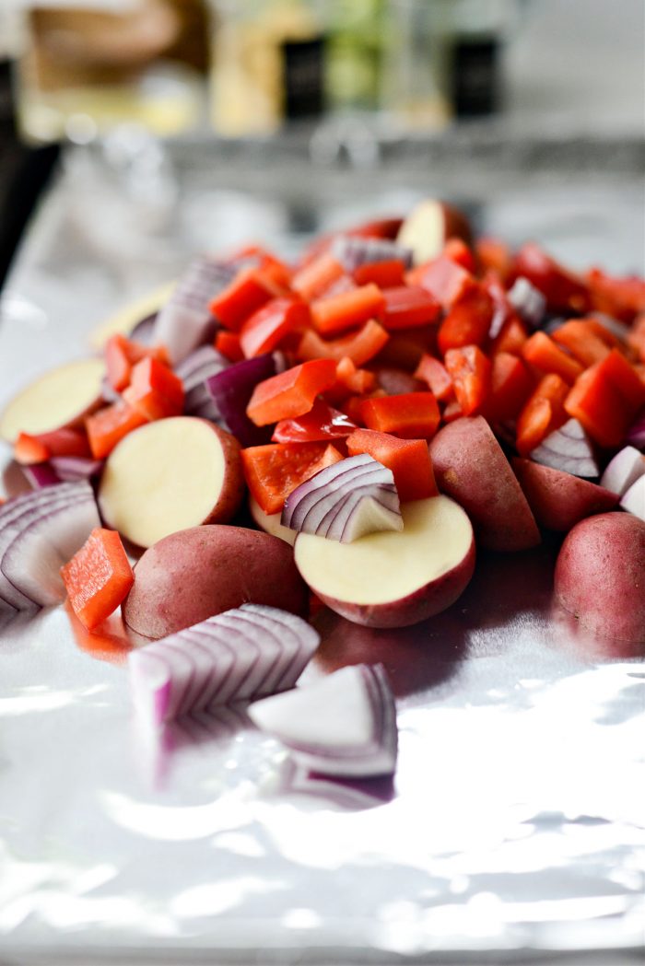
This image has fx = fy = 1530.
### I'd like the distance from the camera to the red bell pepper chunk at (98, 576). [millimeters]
Around 391 millimeters

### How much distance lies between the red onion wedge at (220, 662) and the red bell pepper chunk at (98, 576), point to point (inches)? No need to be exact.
Around 2 inches

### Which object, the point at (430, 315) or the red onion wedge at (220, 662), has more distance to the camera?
The point at (430, 315)

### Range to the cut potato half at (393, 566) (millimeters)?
Around 382 millimeters

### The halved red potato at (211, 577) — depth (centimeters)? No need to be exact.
Around 38 centimeters

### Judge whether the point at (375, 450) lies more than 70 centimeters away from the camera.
No

